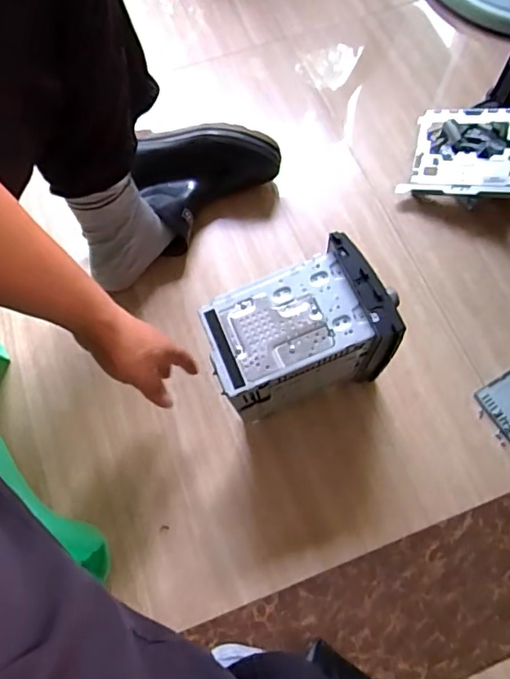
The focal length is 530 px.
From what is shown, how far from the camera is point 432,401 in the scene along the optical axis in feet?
2.304

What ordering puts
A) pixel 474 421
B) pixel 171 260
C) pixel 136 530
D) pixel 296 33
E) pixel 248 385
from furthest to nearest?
pixel 296 33
pixel 171 260
pixel 474 421
pixel 136 530
pixel 248 385

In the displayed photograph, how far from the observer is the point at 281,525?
0.636 m

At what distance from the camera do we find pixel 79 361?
0.702m

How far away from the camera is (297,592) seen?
0.609m

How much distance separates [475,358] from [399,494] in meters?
0.216

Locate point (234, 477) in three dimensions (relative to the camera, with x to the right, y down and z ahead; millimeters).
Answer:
(-25, 172, 661)

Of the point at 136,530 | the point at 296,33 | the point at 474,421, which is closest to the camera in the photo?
the point at 136,530

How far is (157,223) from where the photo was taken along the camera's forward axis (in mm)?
703

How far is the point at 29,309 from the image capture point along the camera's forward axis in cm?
43.4

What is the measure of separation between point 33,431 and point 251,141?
0.487m

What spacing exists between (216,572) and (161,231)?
1.430ft

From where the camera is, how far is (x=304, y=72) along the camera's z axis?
3.191 feet

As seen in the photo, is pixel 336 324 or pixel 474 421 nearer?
pixel 336 324

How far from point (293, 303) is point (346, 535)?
0.293m

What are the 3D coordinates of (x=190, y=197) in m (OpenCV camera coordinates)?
(-0.093, -0.204, 0.765)

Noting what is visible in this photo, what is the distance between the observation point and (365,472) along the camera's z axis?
26.12 inches

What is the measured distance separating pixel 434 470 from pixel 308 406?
174 mm

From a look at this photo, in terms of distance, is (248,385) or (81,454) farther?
(81,454)

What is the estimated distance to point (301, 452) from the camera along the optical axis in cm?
67.2

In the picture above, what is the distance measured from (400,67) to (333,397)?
0.655 m

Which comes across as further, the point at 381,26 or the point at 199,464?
the point at 381,26

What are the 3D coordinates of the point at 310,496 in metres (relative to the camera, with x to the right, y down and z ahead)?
(0.067, 0.192, 0.651)
